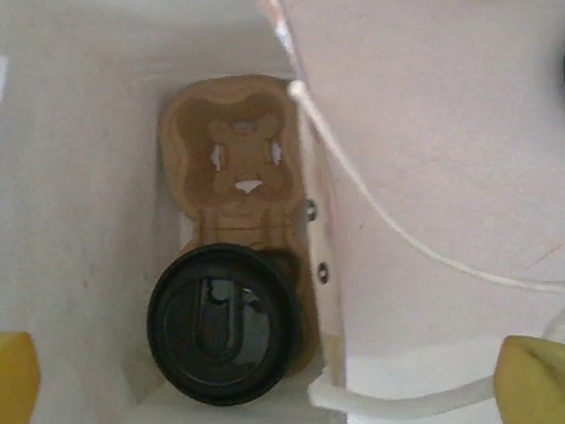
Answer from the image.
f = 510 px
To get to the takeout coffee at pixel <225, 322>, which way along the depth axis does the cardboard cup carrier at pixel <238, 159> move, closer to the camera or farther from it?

Closer

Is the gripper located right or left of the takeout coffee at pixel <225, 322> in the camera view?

Right

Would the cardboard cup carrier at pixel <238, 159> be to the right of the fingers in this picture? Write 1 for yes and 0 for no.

0

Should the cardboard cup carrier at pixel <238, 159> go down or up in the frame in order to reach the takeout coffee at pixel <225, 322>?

Down

